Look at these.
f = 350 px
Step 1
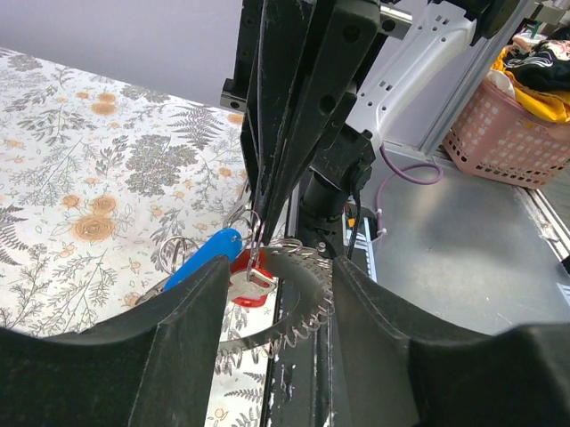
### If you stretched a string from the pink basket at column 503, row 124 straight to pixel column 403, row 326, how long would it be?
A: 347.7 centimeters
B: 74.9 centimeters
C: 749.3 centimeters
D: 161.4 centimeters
B: 74.9 centimeters

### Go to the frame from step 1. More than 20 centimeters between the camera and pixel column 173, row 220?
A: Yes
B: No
A: Yes

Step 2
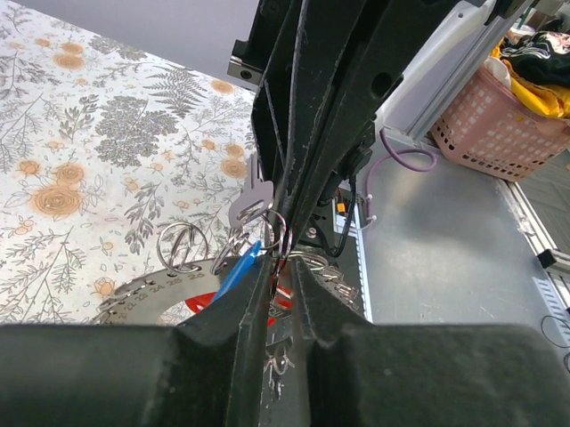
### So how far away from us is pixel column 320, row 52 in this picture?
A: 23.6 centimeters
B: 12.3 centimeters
B: 12.3 centimeters

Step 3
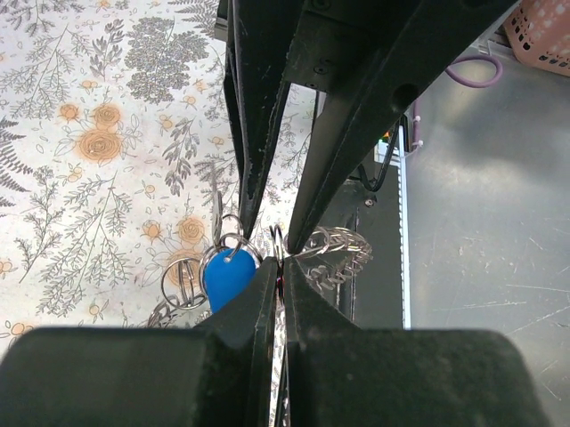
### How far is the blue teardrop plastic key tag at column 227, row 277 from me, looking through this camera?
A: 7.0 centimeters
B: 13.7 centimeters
B: 13.7 centimeters

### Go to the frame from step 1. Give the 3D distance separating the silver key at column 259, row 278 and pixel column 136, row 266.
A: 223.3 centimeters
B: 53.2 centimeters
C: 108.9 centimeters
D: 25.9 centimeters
D: 25.9 centimeters

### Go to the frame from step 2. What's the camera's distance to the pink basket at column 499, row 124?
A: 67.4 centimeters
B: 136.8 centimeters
A: 67.4 centimeters

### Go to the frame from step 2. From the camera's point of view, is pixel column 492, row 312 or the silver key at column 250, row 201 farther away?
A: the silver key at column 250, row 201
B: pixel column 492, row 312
B: pixel column 492, row 312

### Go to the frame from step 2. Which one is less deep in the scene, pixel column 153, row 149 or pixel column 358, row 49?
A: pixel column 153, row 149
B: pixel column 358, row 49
B: pixel column 358, row 49

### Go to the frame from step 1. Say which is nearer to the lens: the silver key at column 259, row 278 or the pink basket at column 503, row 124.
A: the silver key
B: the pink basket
A: the silver key

